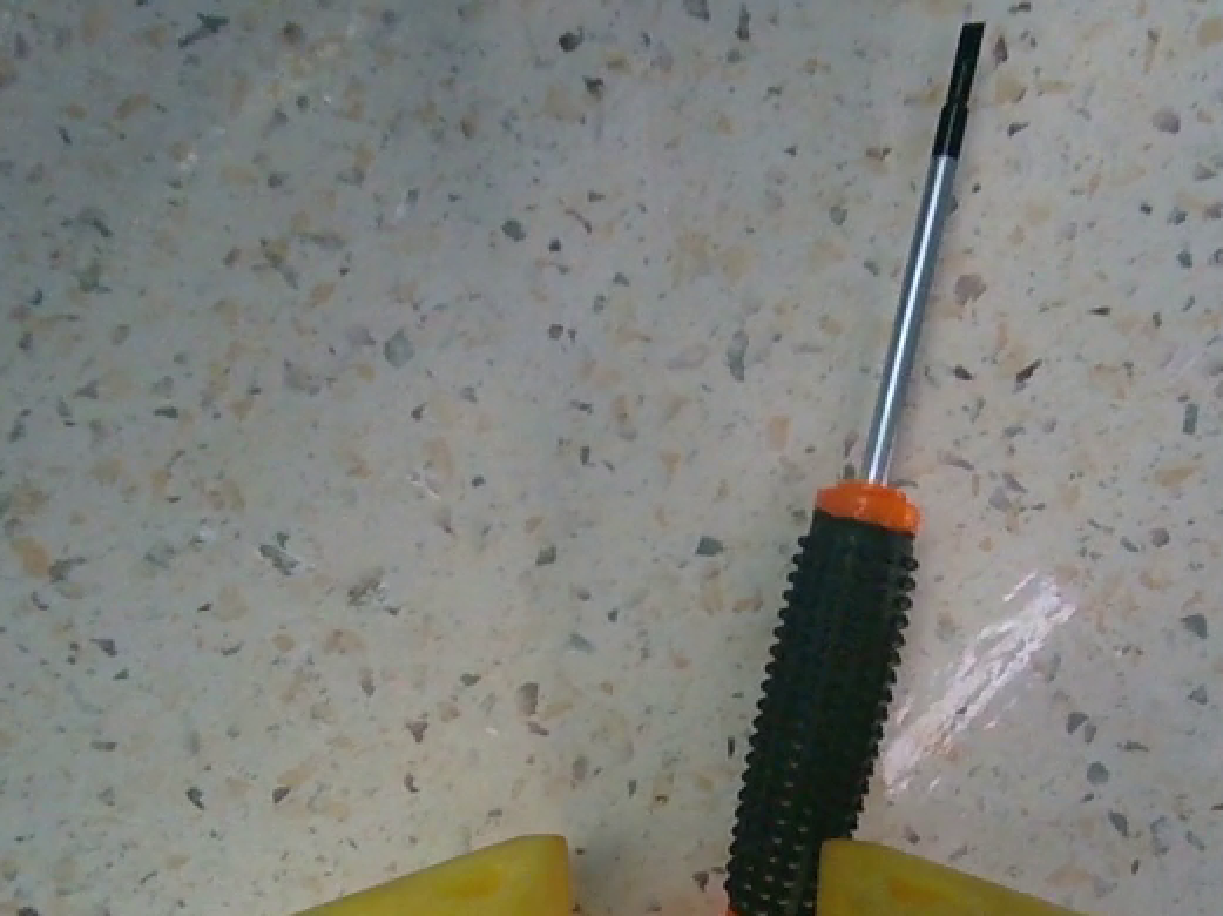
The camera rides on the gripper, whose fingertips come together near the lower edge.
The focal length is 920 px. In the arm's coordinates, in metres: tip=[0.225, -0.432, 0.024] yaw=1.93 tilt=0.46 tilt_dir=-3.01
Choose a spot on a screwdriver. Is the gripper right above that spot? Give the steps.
Screwdriver: pixel (834, 658)
Where the gripper would land: (683, 854)
Error right in the picture ≈ 0.014 m
Error up in the picture ≈ 0.024 m
Picture right, in the arm's axes = (cos(yaw), sin(yaw)) = (cos(1.93), sin(1.93)) = (-0.352, 0.936)
Picture up, in the arm's axes = (-sin(yaw), cos(yaw)) = (-0.936, -0.352)
Move = error right × picture right + error up × picture up = 0.014 × (-0.352, 0.936) + 0.024 × (-0.936, -0.352) = (-0.027, 0.005) m
Target = tip + move = (0.225, -0.432) + (-0.027, 0.005) = (0.198, -0.427) m
Distance to move = √((-0.027)² + 0.005²) = 0.027 m
Lined up (within 0.02 m)? 0.027 ≥ 0.02, so no
